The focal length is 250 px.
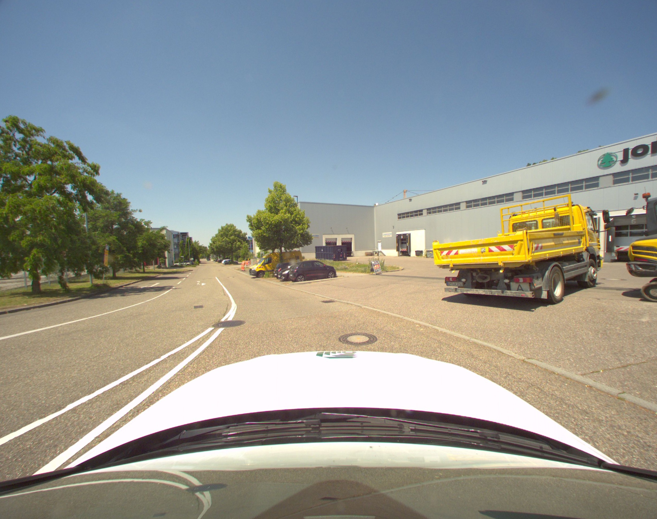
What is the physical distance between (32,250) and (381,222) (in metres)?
50.2

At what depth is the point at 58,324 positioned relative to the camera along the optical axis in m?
6.58

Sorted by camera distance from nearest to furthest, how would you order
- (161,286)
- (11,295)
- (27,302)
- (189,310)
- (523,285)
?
(523,285) < (189,310) < (27,302) < (11,295) < (161,286)

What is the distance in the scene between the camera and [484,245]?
6.31 metres

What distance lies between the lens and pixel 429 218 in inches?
1702

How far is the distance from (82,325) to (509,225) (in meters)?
14.4

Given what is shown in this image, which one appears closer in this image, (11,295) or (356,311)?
(356,311)

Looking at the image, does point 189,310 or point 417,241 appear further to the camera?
point 417,241

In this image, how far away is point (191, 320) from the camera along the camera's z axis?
6.76 metres

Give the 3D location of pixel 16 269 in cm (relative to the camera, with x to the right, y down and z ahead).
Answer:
(-1539, 55, 1195)

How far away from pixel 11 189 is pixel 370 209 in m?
50.7

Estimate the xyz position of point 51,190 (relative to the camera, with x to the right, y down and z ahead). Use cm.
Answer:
(-1428, -336, 1247)

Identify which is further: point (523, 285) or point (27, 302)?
point (27, 302)

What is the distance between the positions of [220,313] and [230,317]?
34.3 inches

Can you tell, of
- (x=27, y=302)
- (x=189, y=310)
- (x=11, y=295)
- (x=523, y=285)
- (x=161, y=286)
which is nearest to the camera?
(x=523, y=285)

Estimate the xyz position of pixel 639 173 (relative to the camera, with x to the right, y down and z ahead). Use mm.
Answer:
(28700, -7786, 23058)

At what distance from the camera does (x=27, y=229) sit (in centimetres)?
1166

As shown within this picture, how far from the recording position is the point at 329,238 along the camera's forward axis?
5129 centimetres

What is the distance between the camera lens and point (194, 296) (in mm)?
12222

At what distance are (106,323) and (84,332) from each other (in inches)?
37.5

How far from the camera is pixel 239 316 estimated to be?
717cm

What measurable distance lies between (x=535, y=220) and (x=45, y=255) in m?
21.2

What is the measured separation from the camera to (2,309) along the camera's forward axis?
924cm
